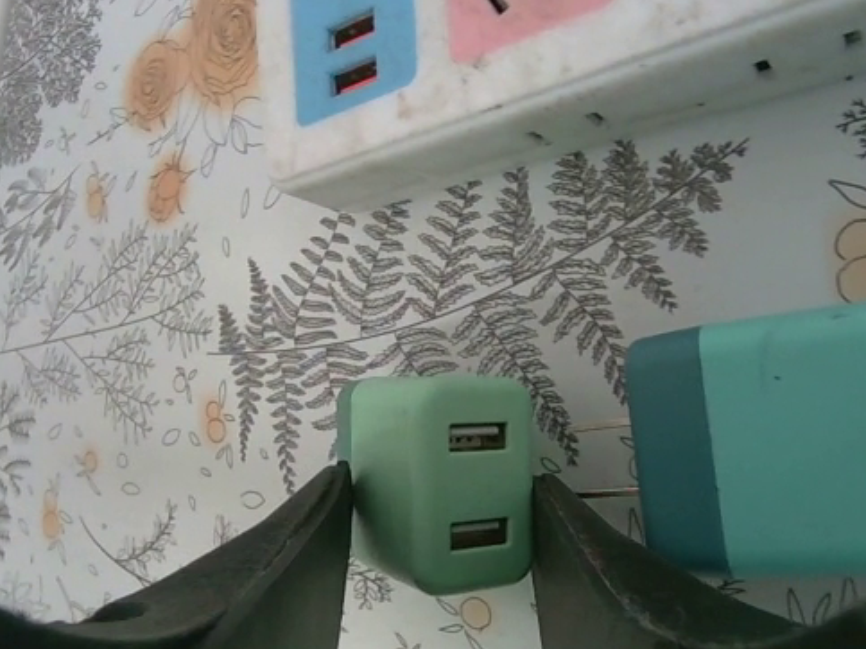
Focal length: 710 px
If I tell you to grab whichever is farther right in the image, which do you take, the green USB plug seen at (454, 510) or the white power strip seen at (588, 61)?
the white power strip
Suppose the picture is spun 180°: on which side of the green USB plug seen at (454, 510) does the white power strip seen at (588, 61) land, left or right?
left
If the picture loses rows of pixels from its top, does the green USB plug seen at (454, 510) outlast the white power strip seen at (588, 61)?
yes
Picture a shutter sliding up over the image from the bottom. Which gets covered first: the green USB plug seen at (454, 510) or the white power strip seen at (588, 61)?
the green USB plug
